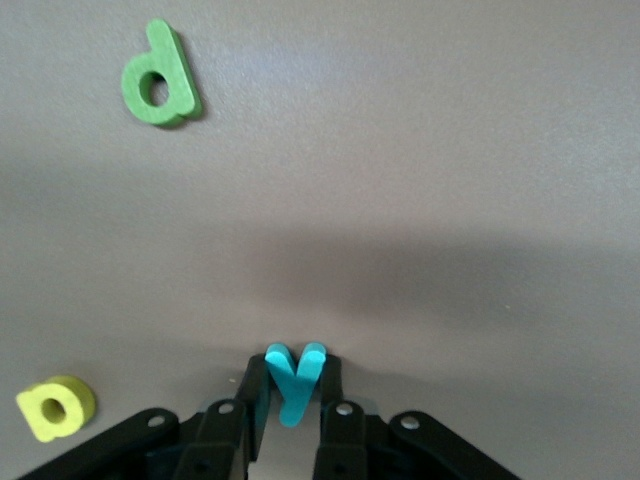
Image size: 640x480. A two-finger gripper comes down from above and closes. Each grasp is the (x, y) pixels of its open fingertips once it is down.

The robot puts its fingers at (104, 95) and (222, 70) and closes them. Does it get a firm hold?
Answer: Yes

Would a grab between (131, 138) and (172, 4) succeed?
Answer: Yes

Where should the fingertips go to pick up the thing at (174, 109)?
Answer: [[101, 102], [219, 57]]

